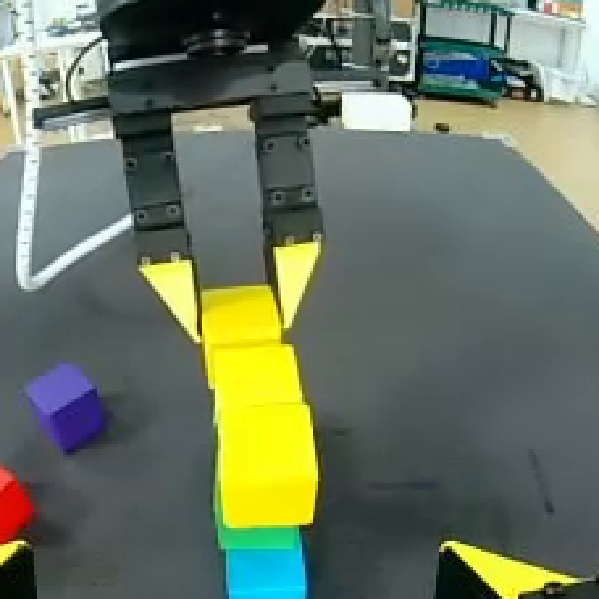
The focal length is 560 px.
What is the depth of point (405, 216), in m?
0.47
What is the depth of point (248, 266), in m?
0.42
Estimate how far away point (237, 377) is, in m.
0.20
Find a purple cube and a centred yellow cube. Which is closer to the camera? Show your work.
Purple cube: pixel (61, 395), depth: about 27.7 cm
Centred yellow cube: pixel (266, 461), depth: about 16.9 cm
Comparison: 16.9 < 27.7
Closer: centred yellow cube
